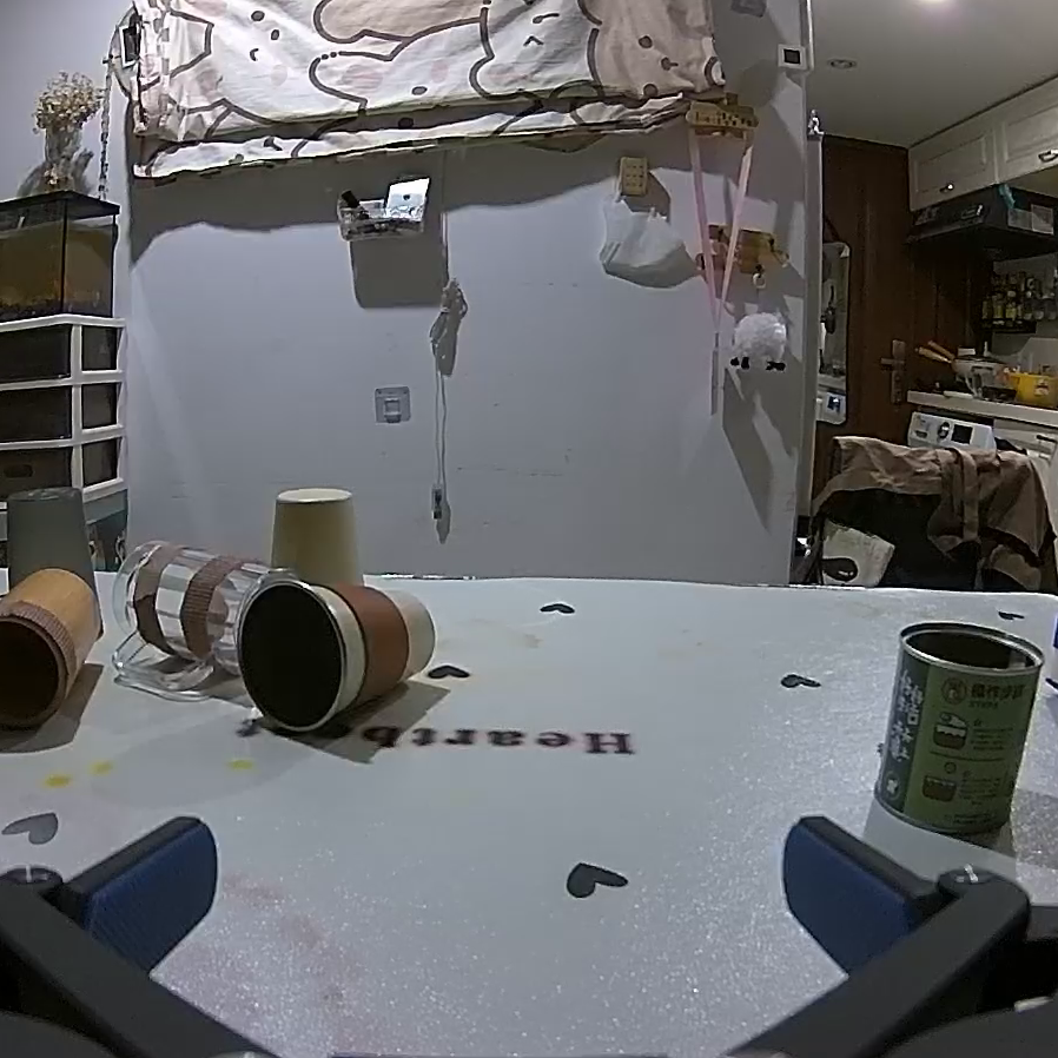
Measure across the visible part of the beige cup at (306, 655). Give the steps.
Actual span ≈ 11.0 cm
Edge pixels: (239, 648), (422, 669)
Apparent span = √((422 − 239)² + (669 − 648)²) = 184 px
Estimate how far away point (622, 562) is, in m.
1.391
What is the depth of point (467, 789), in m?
0.411
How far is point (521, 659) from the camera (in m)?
0.593
